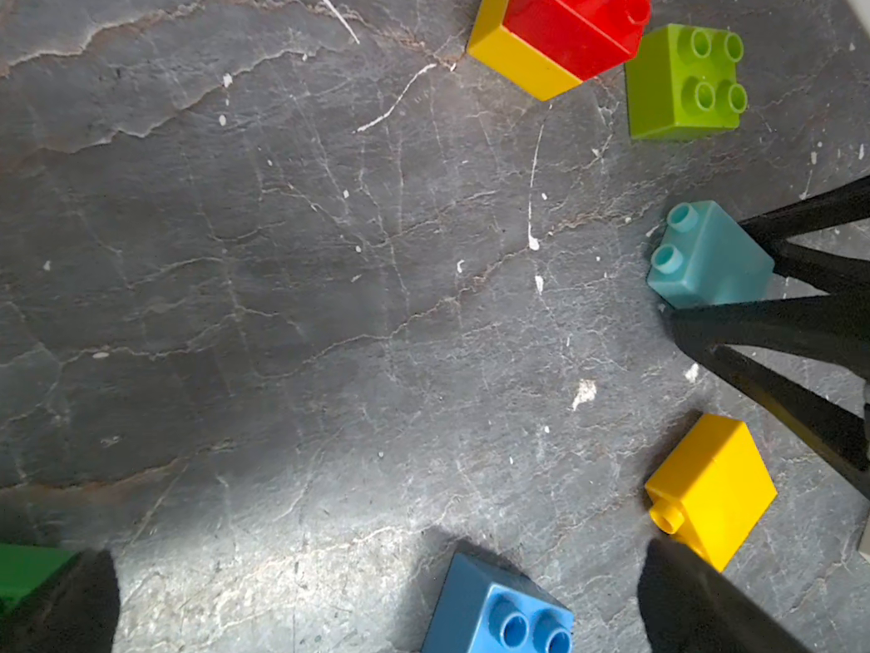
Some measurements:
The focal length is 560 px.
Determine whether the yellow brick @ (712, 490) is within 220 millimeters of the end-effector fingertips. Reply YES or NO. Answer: YES.
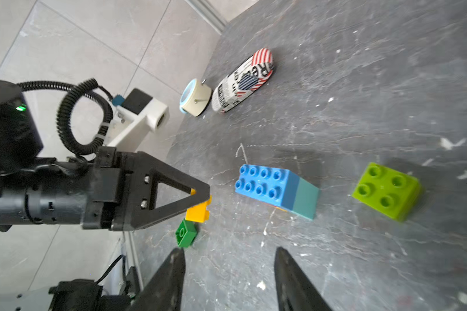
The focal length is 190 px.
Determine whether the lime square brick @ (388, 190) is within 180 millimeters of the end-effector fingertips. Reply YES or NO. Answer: YES.
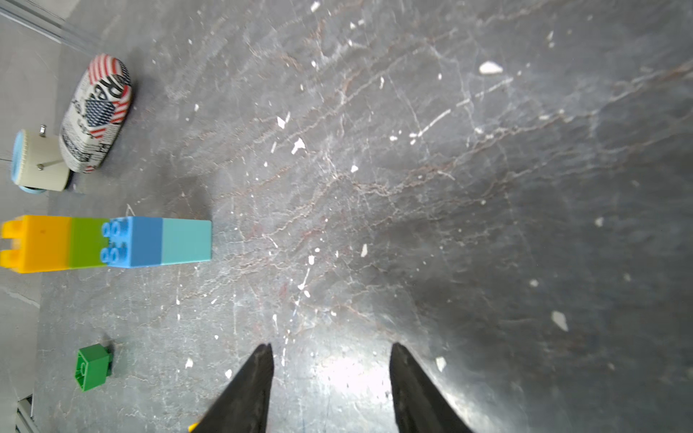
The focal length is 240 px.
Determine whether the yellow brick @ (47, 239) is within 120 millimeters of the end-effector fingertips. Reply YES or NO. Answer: NO.
